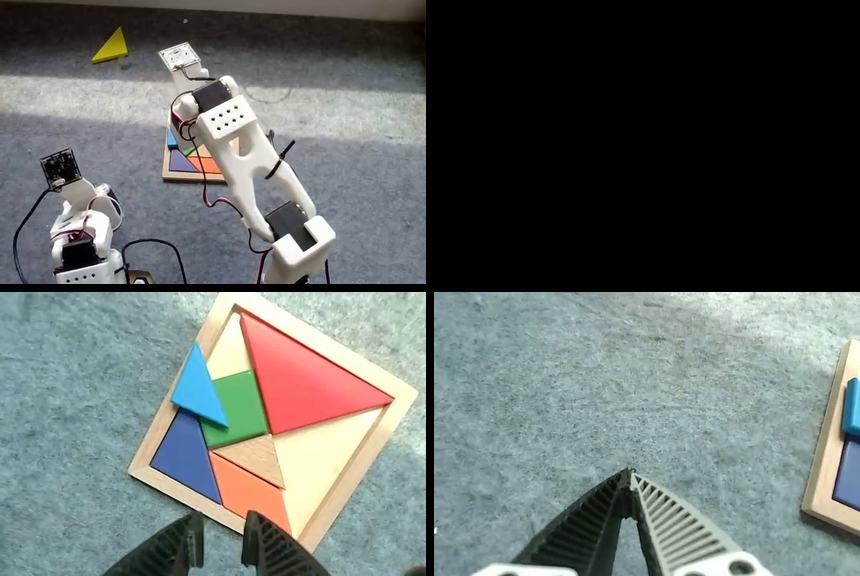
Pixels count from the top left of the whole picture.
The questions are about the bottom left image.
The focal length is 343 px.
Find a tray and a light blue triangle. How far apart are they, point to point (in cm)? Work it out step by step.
Tray: at (219, 320), depth ≈ 18.4 cm
Light blue triangle: at (199, 389), depth ≈ 18.1 cm
Gap across the image ≈ 3.8 cm
Depth gap = 18.4 − 18.1 = 0.3 cm
Straight-line distance = √(gap across the image² + depth gap²) = √(3.8² + 0.3²) = 3.8 cm
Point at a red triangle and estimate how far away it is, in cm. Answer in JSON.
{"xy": [303, 373], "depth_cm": 18.7}
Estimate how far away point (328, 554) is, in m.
0.22
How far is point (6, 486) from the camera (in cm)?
21.4
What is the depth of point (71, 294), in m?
0.19
